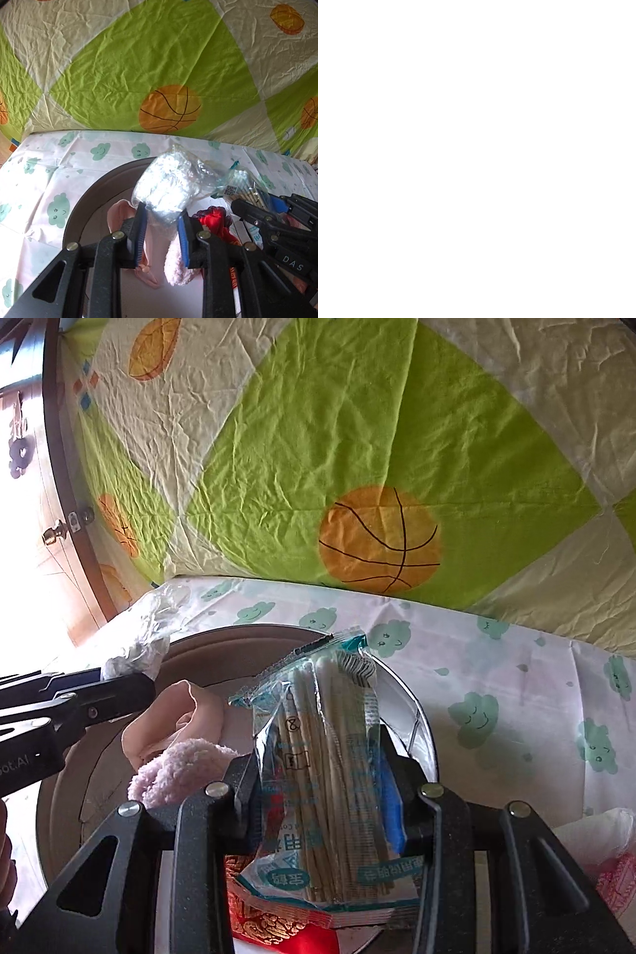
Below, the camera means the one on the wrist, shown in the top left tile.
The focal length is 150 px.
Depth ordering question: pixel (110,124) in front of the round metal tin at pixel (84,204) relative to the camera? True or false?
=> False.
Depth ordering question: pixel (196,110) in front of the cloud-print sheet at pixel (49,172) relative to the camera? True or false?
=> False.
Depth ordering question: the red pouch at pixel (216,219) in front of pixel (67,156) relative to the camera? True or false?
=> True.
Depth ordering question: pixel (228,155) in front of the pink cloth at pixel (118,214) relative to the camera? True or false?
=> False.
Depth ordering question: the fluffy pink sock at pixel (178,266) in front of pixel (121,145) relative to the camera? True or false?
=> True.
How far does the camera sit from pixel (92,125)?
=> About 14.4 inches.
